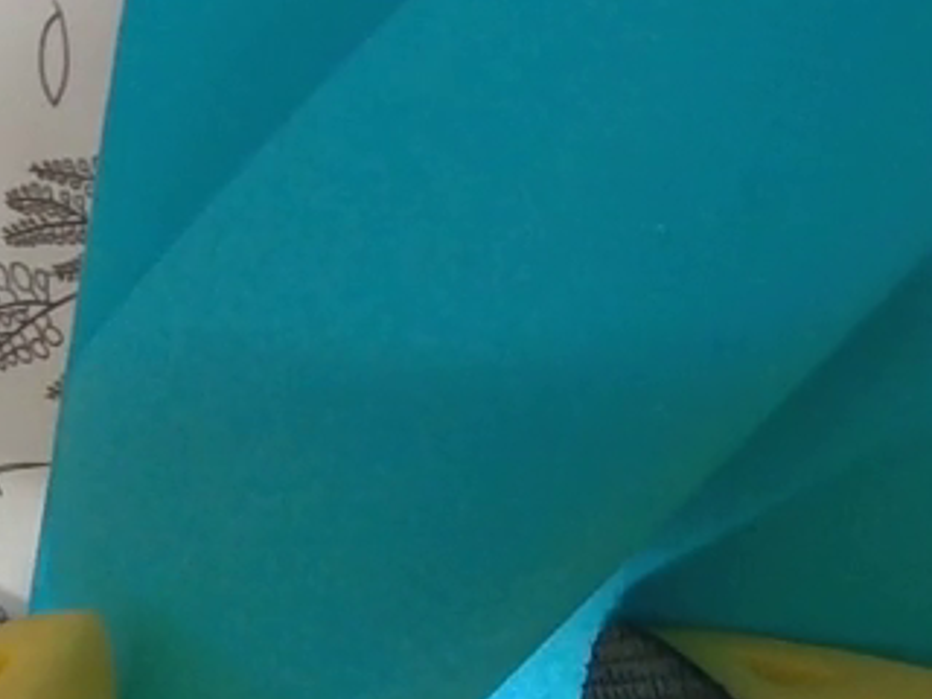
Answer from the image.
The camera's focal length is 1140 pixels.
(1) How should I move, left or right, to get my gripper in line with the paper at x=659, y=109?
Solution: Looks like right.
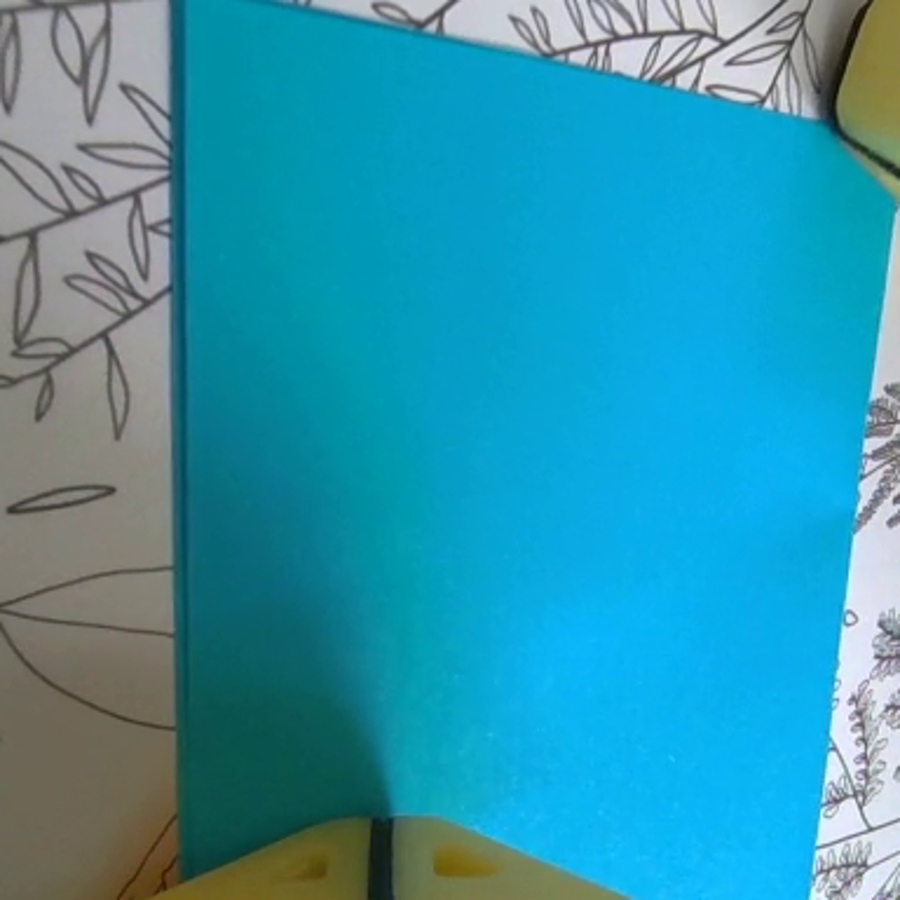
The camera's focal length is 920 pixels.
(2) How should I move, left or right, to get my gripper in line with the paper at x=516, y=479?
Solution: Looks like right.
